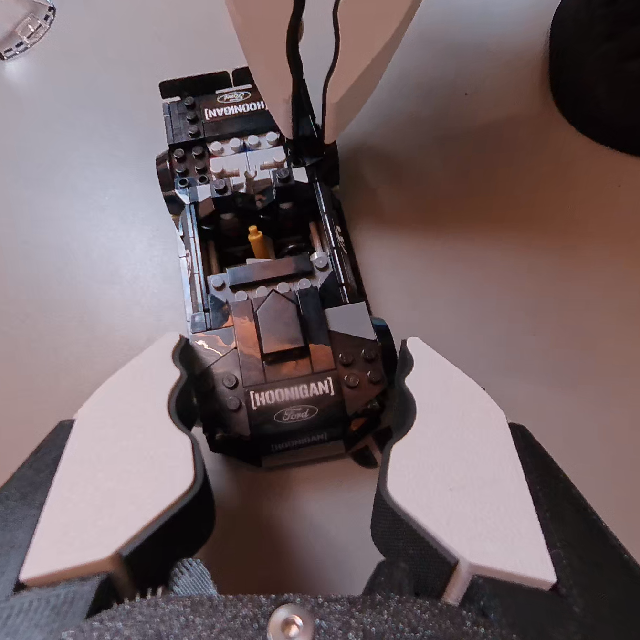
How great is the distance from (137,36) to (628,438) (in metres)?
0.320

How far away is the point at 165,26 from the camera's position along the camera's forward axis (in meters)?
0.242

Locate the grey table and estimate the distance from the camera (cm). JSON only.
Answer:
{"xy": [484, 278], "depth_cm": 17.9}

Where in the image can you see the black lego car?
(276, 283)

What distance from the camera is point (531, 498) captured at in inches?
2.76

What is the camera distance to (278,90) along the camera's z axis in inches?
5.99

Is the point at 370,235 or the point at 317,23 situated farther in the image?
the point at 317,23

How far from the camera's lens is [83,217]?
0.616 ft

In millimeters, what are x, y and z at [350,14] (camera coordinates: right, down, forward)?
(9, -96, 136)

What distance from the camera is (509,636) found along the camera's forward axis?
0.046 metres

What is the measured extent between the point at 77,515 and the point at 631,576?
90mm

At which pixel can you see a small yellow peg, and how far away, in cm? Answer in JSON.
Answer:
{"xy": [256, 241], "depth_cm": 15.6}

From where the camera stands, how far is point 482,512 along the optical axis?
6.7cm

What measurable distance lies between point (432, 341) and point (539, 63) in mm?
175

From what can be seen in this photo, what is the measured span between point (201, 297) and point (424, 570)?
0.115 metres

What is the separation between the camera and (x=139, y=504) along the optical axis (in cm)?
6.3

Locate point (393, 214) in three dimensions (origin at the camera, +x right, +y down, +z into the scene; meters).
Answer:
(0.034, -0.049, 0.193)

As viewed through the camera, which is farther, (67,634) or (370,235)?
(370,235)

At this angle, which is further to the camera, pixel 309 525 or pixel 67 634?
pixel 309 525

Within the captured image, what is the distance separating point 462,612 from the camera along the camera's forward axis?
0.157 ft
